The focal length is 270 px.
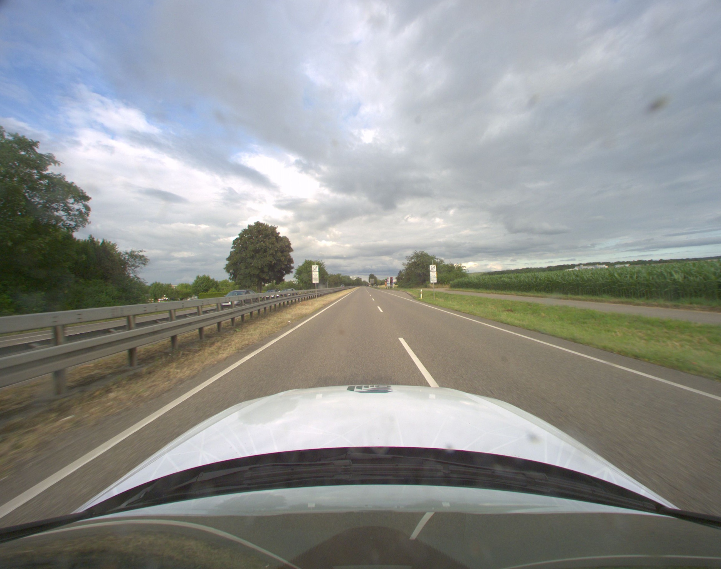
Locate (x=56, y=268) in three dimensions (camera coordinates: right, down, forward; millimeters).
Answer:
(-19253, -895, 16817)

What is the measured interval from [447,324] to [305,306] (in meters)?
12.9

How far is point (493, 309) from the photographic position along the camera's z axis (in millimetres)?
16394

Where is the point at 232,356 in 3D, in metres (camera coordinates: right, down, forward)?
(-2.96, 1.61, 5.99)

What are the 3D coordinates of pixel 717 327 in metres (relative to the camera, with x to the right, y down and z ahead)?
(10.03, 1.25, 7.69)

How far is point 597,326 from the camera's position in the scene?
949 cm

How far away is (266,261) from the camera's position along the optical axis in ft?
150

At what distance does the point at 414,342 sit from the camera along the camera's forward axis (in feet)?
23.2

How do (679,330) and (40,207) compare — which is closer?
(679,330)

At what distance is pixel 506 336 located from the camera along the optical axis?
766 centimetres

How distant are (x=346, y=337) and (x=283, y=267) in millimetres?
43691

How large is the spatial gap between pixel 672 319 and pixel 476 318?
6.09m

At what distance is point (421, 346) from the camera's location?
21.7 feet

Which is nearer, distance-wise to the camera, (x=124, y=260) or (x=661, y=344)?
(x=661, y=344)

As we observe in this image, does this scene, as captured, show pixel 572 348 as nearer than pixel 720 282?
Yes

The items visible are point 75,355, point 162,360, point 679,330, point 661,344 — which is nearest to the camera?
point 75,355

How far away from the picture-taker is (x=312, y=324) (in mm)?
10754

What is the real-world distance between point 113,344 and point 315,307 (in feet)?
48.8

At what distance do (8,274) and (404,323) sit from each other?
22942 mm

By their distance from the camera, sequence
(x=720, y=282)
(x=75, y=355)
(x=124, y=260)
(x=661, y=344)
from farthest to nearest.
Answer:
(x=124, y=260), (x=720, y=282), (x=661, y=344), (x=75, y=355)

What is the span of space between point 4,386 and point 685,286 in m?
20.7

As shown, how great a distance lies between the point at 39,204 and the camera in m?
16.0

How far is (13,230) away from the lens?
1311 centimetres
